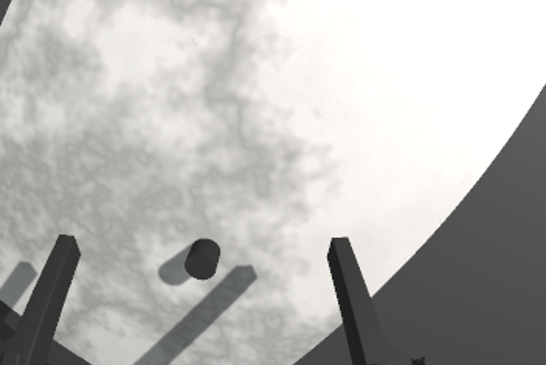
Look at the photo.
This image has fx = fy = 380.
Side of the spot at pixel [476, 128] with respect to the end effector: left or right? Right, as far as I can tell.
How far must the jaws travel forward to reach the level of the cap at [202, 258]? About 1.9cm along the axis.
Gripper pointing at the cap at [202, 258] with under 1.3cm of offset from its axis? No.
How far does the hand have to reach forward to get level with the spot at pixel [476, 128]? About 3.5cm.
